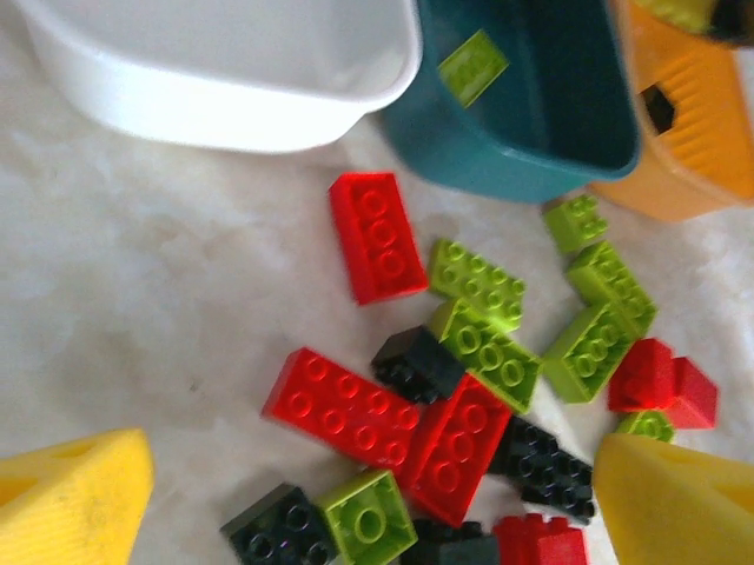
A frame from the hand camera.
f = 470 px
How far does the TCP still need to travel forward to reach the level of the lime-green plastic brick at pixel (365, 511)? 5.9cm
Which way is the white tub at pixel (113, 70), left or right of the gripper jaws? left
How does the arm need to move the fingertips, in the gripper frame, to reach the dark teal tub at pixel (550, 128)? right 13.0cm; up 2.8cm; forward 28.6cm
Find: distance between gripper tips and the red lego at pixel (385, 270). 13.6cm
How far away along the pointing direction is the white tub at pixel (113, 70) from the gripper fingertips? 9.8cm
How far do I need to slide sideways to line up with the lime-green plastic brick at pixel (365, 511)? left 0.3cm
Tool frame: the lime-green plastic brick at pixel (365, 511)'s up/down offset from the tool axis? down 9.2cm
